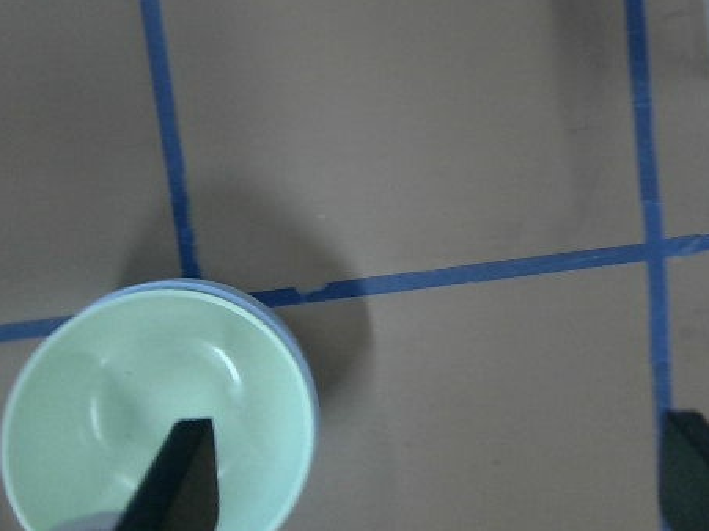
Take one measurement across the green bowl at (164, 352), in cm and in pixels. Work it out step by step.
Real span ≈ 14.1 cm
Opposite edges: (6, 408), (317, 414)
Span in pixels = √((317 - 6)² + (414 - 408)²) = 311 px
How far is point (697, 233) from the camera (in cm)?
38.6
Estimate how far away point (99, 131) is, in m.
0.386
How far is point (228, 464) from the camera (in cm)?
39.3
